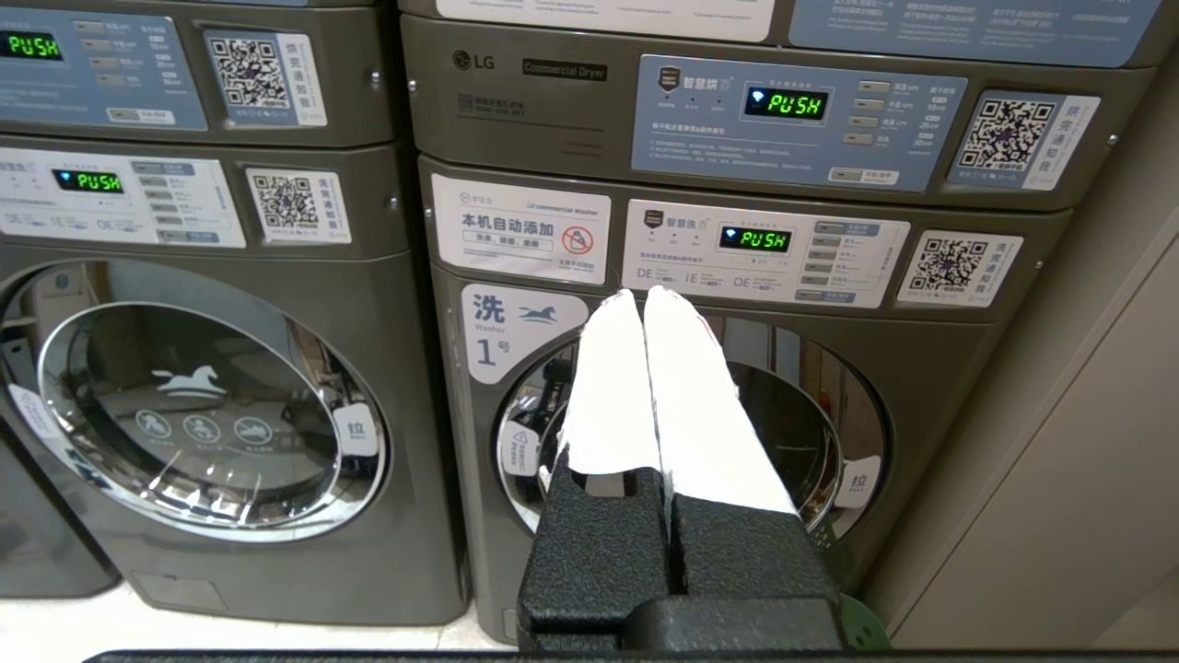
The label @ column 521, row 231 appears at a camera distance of 64.2 centimetres.
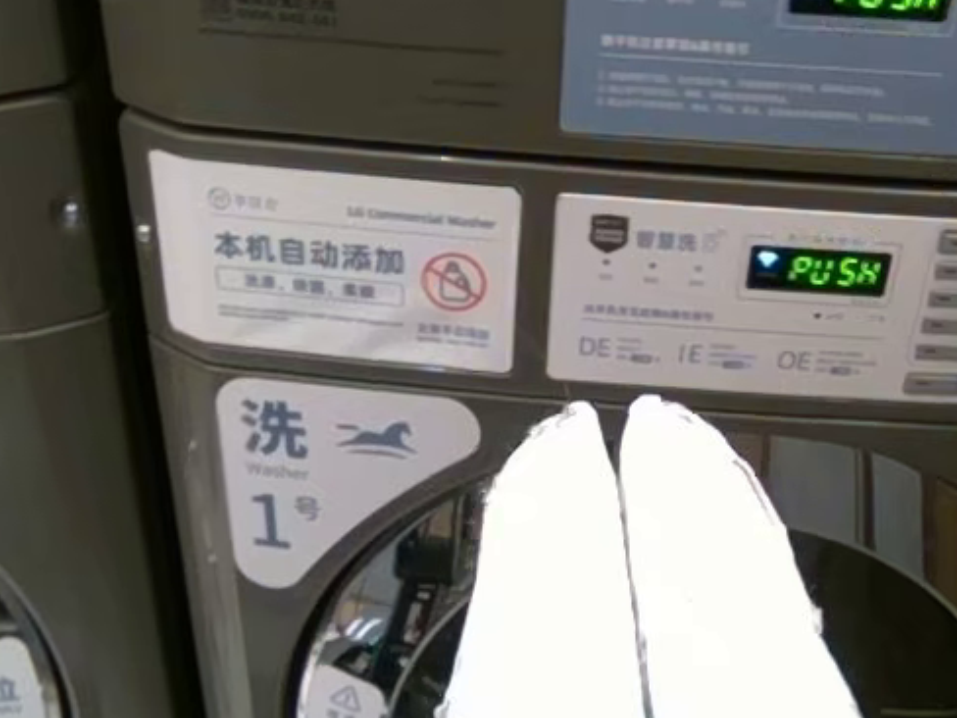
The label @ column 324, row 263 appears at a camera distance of 66.1 centimetres.
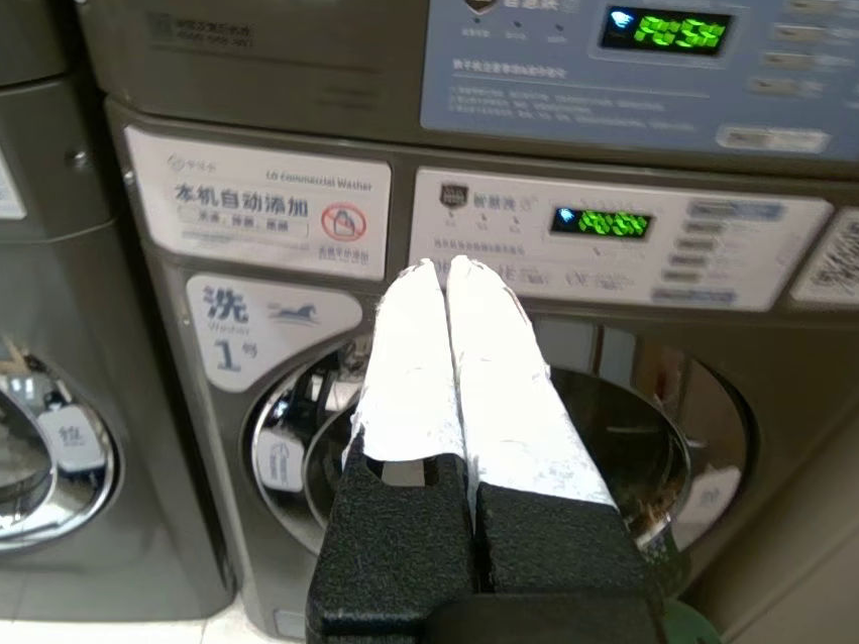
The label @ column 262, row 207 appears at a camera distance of 48.4 centimetres.
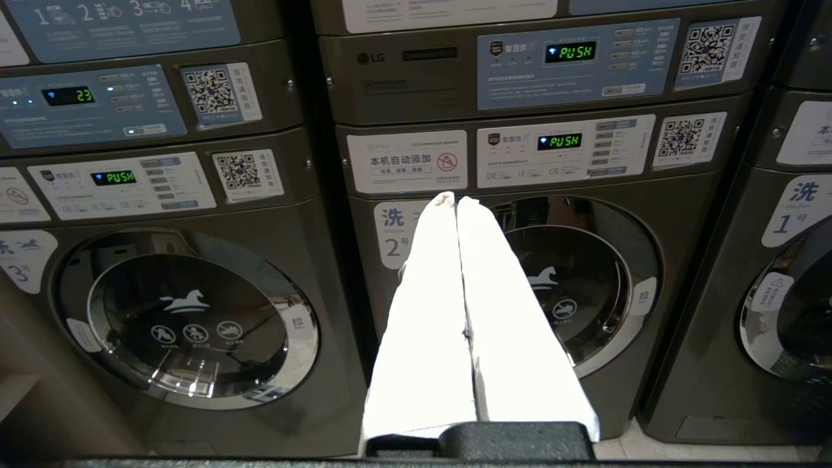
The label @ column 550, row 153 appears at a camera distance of 69.7 centimetres.
